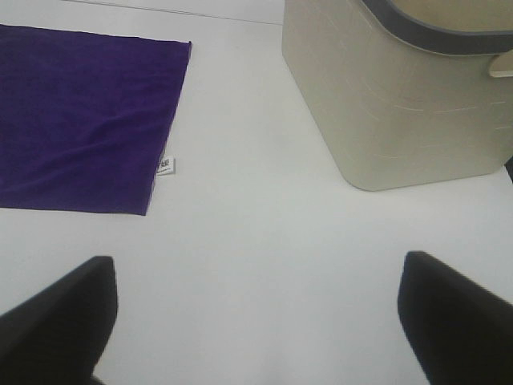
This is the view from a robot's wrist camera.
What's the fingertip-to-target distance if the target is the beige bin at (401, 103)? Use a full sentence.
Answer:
The separation between the fingertips and the beige bin at (401, 103) measures 27.9 cm.
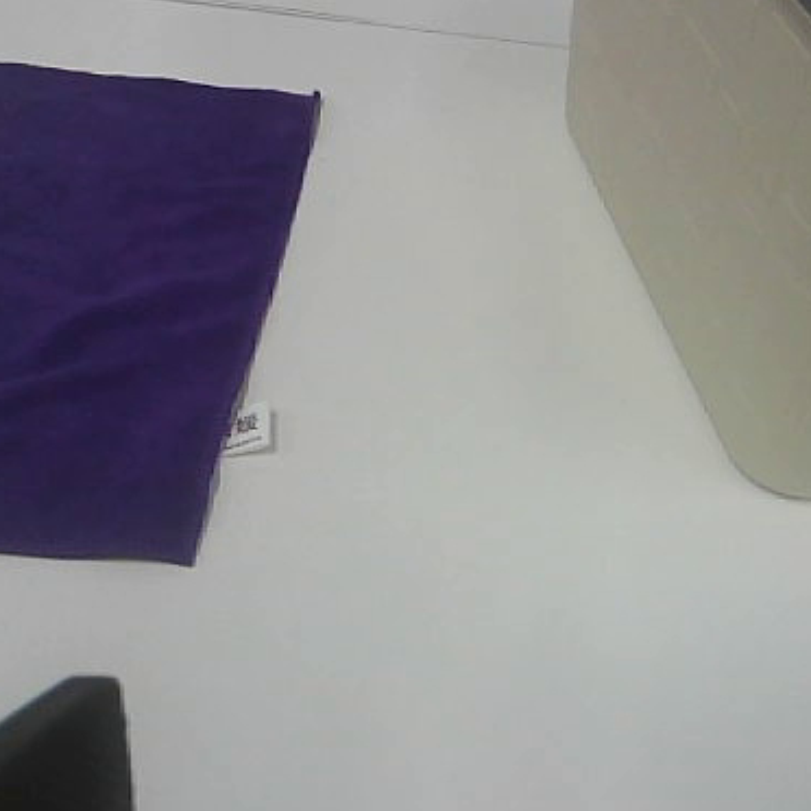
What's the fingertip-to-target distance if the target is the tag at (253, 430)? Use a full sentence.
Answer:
The separation between the fingertips and the tag at (253, 430) measures 36.0 cm.
